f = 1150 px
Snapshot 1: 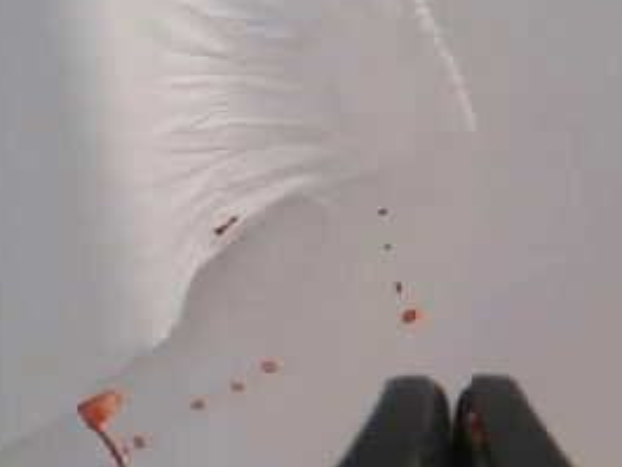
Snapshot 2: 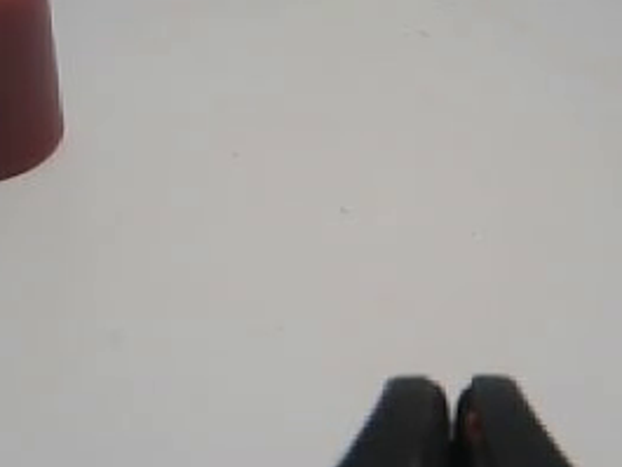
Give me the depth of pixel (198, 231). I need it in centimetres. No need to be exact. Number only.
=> 46
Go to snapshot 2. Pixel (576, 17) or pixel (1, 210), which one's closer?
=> pixel (1, 210)
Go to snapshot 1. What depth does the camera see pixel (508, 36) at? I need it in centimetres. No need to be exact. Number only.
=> 59
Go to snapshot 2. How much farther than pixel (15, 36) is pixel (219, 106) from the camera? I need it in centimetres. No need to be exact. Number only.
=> 8
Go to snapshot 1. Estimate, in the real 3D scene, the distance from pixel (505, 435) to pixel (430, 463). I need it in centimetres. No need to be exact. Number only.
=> 1
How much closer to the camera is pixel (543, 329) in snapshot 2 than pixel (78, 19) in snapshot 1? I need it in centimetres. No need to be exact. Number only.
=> 12
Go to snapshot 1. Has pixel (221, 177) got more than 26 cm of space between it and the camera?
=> yes
